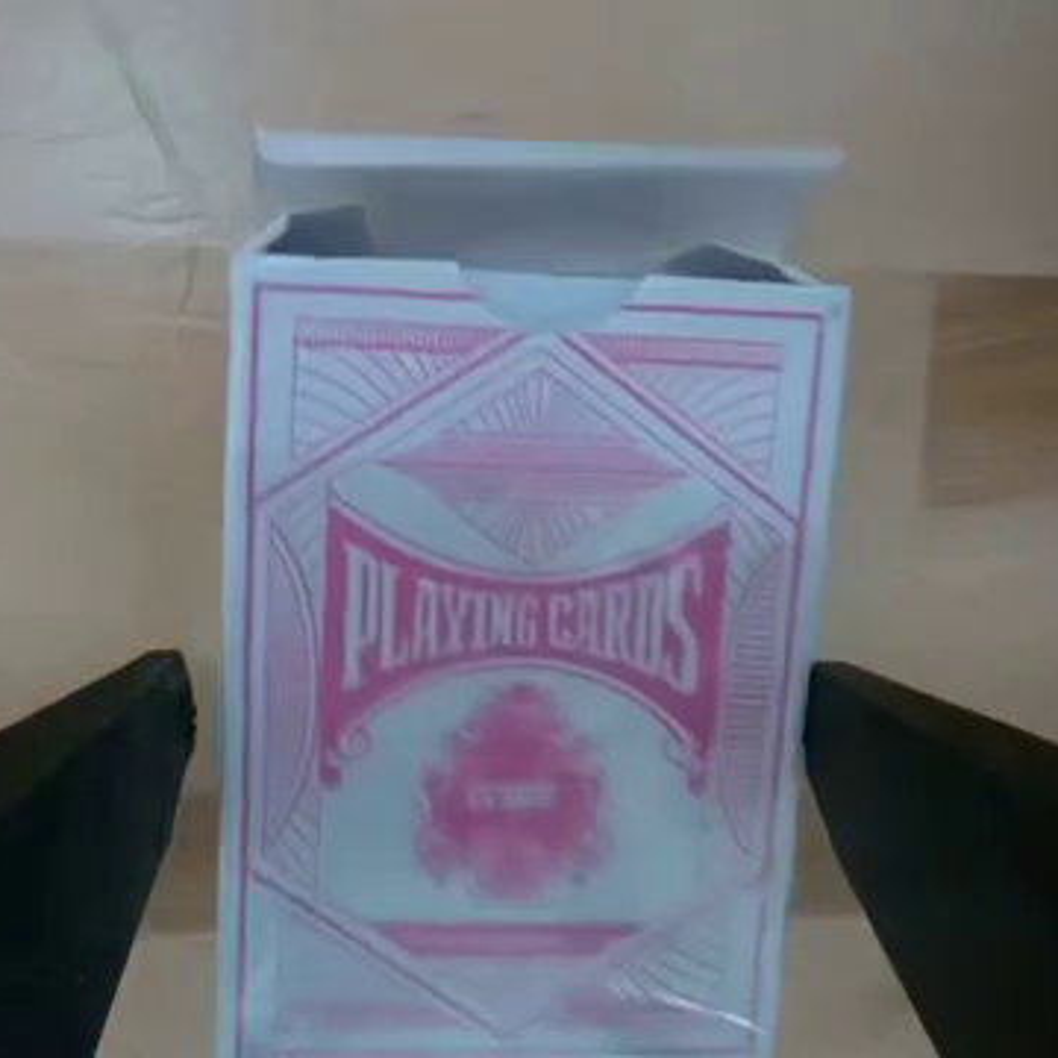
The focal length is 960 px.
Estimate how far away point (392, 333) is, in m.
0.094
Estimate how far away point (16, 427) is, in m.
0.115
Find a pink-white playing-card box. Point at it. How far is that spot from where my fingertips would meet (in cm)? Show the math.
Where the fingertips would meet: at (502, 696), depth: about 10.9 cm
Pink-white playing-card box: at (542, 351), depth: about 9.5 cm
Ahead = object depth - fingertip depth = 9.5 - 10.9 = -1.4 cm
Right of the fingertips: about 0.3 cm
Down from the fingertips: about -3.7 cm
Distance = sqrt(ahead^2 + right^2 + down^2) = sqrt((-1.4)^2 + 0.3^2 + (-3.7)^2) = 4.0 cm
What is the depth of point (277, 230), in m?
0.114
